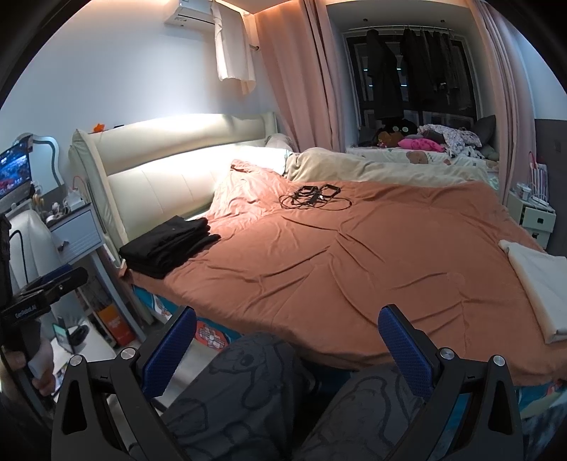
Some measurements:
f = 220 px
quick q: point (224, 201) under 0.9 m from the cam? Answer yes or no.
no
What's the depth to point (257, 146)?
1.72 m
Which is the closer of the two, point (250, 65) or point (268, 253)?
point (268, 253)
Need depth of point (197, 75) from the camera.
1.28 m
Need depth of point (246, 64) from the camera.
1.50 m
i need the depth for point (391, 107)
1.87 m
